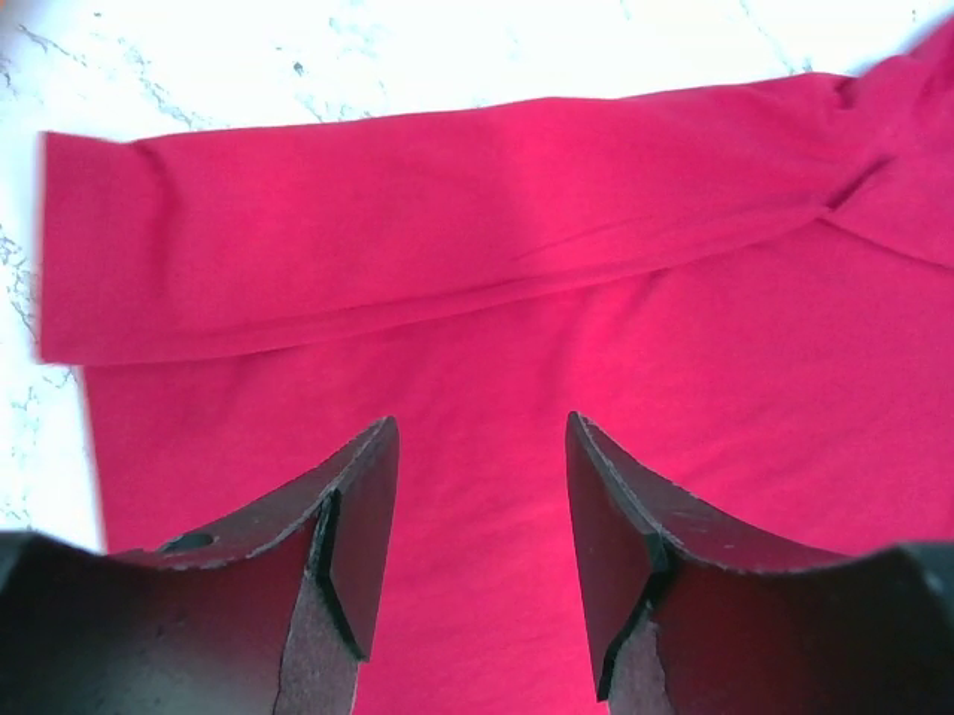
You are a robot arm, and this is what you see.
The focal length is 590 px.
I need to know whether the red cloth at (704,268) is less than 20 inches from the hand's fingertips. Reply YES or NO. YES
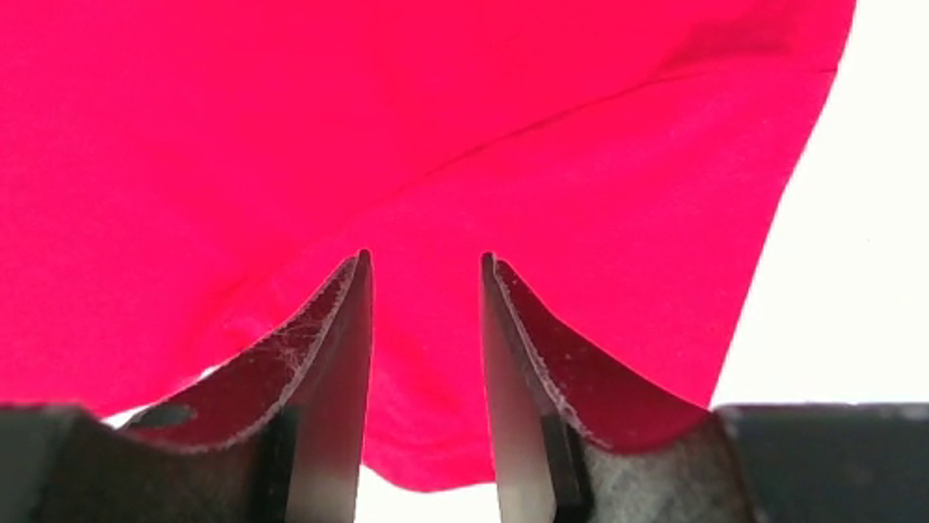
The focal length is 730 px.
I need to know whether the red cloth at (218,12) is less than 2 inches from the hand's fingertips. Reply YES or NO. NO
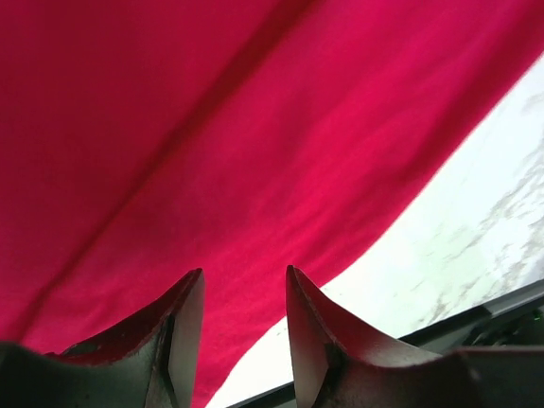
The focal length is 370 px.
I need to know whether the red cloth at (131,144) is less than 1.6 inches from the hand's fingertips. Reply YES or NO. NO
